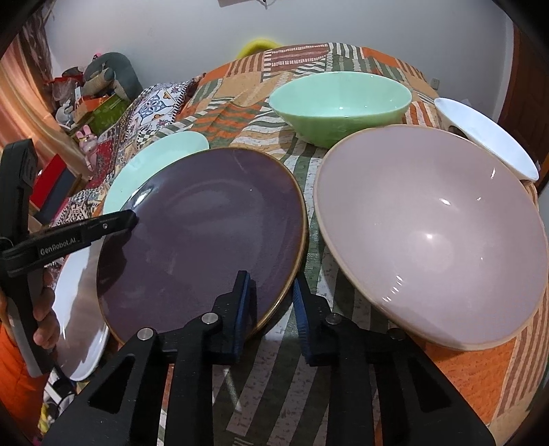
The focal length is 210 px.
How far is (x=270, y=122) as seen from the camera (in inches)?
9.94

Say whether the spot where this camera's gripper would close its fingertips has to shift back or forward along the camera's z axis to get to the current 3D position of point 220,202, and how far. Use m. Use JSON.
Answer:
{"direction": "forward", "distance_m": 0.045}

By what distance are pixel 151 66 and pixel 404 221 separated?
5.612 feet

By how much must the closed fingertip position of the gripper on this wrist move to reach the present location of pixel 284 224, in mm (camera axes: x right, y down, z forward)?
(9, -39, 10)

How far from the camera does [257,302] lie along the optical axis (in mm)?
114

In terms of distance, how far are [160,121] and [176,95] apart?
112 millimetres

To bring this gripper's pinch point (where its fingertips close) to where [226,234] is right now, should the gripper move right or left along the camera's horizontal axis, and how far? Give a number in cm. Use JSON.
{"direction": "left", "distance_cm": 3.3}

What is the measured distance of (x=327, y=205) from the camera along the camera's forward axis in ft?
0.329

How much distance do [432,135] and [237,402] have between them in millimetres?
222

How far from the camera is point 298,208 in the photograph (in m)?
0.140

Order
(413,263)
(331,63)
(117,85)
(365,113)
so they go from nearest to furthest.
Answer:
(413,263) → (365,113) → (331,63) → (117,85)

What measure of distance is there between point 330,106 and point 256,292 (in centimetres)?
21.8

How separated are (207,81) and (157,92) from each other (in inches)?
7.30

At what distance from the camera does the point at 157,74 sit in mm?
1067

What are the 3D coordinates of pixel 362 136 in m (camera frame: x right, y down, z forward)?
(0.066, -0.065, 0.129)

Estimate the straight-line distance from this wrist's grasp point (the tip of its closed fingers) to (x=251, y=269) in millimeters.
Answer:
16

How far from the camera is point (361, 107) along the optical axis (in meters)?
0.196

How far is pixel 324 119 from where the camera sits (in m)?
0.137

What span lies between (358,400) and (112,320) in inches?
6.67

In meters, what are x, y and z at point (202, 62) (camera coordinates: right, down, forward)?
(-0.439, -1.100, 1.038)

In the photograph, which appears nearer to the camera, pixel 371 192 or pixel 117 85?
pixel 371 192

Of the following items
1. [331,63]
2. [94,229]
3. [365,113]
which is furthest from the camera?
[331,63]

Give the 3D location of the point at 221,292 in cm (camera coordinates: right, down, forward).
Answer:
(-3.0, 4.1, 12.9)

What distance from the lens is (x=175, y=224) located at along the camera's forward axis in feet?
0.584

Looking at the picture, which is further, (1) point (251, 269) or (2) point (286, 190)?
(2) point (286, 190)

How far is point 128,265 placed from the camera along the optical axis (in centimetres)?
16.0

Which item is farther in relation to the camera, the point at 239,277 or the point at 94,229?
the point at 94,229
